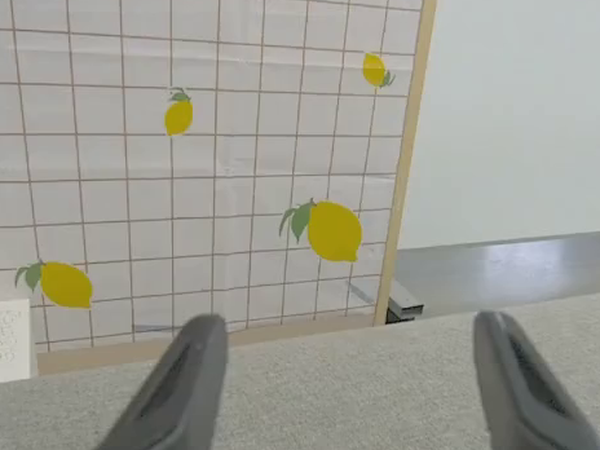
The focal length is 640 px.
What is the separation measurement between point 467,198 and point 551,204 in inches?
8.21

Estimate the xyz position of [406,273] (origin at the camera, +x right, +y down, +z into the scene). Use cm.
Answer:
(20.1, 9.1, 117.6)

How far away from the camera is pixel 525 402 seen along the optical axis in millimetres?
81

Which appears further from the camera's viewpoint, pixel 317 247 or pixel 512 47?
pixel 512 47

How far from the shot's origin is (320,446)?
0.222 meters

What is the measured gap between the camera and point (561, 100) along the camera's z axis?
1127 millimetres

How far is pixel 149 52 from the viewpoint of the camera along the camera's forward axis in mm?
677

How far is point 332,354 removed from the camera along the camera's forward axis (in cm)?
29.2

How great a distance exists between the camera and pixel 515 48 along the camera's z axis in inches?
41.33

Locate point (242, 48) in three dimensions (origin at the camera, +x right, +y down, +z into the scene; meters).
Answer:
(-0.062, -0.191, 0.708)

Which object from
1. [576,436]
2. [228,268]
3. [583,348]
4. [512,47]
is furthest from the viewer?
[512,47]

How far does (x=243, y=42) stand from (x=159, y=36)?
0.293 feet

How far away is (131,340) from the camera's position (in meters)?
0.790

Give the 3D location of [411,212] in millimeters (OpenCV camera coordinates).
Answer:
(195, -21, 1096)

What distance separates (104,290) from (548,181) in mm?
846

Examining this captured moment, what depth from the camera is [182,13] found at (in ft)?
2.213

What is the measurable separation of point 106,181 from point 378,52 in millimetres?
348

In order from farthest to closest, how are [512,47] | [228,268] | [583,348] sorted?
[512,47]
[228,268]
[583,348]

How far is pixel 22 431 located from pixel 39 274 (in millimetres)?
532

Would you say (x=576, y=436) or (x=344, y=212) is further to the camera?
(x=344, y=212)

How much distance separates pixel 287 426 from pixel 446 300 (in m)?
0.946

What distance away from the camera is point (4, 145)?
65.8cm

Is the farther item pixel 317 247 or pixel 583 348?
pixel 317 247
